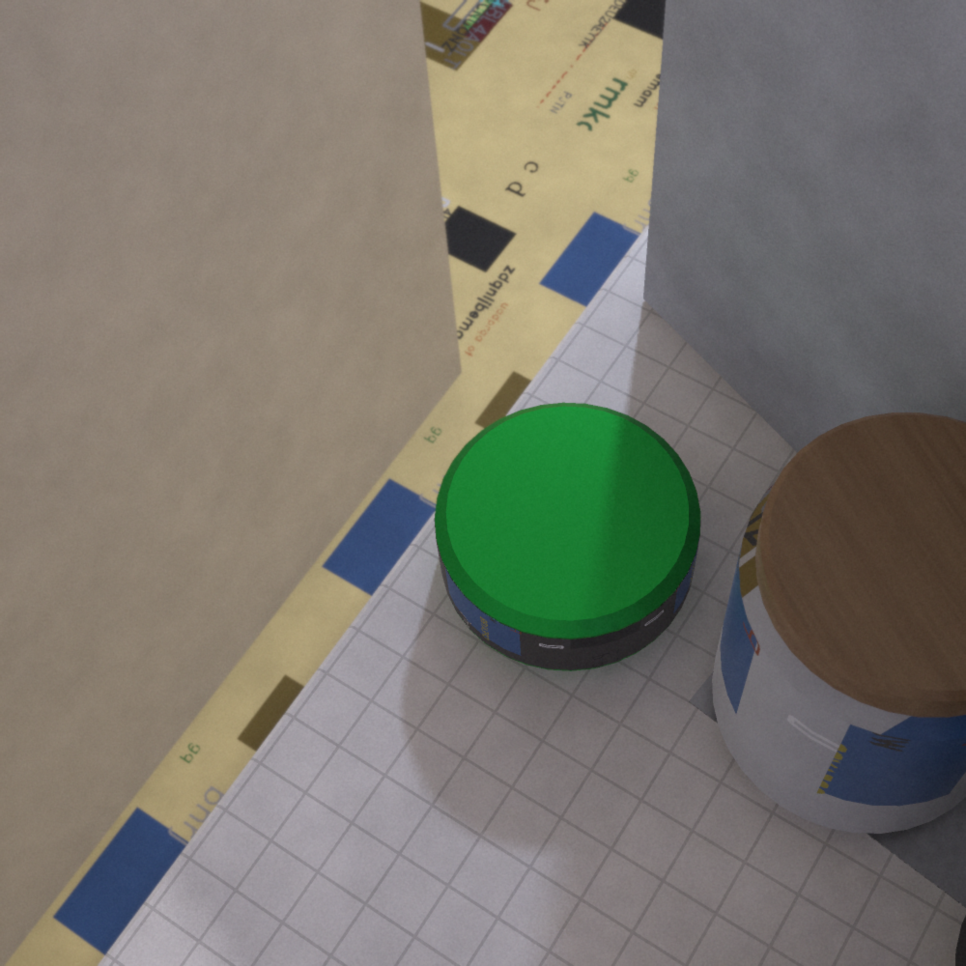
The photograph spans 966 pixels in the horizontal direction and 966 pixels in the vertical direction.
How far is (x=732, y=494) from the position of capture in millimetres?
505

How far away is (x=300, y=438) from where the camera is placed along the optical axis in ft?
3.540

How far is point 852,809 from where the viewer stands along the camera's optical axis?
1.383 feet

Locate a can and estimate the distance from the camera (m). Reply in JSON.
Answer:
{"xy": [567, 535], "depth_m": 0.461}

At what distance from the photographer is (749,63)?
0.404 m

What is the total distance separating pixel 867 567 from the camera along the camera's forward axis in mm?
368

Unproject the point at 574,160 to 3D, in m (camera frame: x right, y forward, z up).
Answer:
(0.088, 1.411, 0.310)

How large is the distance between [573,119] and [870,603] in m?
1.140

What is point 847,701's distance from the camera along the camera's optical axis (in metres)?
0.369

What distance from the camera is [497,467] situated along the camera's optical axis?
0.474 m

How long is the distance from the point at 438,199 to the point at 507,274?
26.6cm

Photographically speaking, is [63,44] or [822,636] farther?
[63,44]

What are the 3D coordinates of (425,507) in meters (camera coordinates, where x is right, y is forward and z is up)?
(-0.048, 1.234, -0.021)

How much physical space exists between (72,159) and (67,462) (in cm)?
19.1

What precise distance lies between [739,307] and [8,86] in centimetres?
35.8

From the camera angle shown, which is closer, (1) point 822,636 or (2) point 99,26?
(1) point 822,636

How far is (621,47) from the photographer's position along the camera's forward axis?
1.480 metres

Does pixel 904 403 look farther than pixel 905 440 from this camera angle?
Yes
